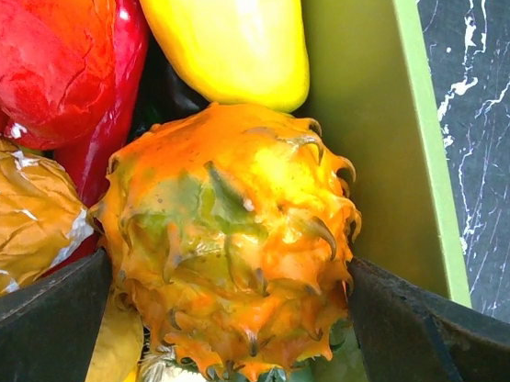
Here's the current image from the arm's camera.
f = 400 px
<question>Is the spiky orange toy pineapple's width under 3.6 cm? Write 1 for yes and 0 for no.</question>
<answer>0</answer>
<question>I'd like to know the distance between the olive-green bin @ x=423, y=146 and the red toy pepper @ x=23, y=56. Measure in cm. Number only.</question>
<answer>11.8</answer>
